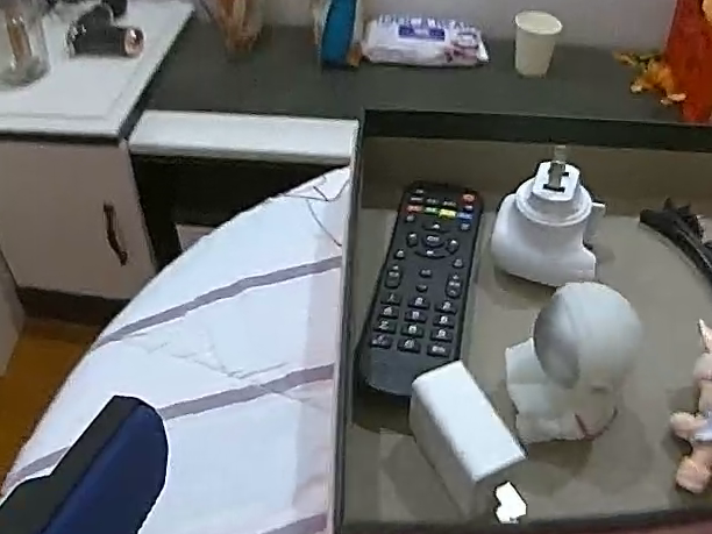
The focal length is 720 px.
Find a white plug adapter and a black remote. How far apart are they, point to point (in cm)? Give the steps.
White plug adapter: at (546, 222), depth ≈ 34.4 cm
Black remote: at (418, 286), depth ≈ 33.6 cm
Difference across the image ≈ 6.8 cm
Depth difference = 34.4 − 33.6 = 0.8 cm
Total distance = √(difference across the image² + depth difference²) = √(6.8² + 0.8²) = 6.8 cm
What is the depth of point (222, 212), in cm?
101.7
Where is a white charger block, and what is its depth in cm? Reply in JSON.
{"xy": [468, 438], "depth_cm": 25.3}
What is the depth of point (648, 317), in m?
0.356
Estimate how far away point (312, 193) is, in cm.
41.1
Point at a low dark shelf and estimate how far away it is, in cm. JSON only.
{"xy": [287, 71], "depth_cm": 108.1}
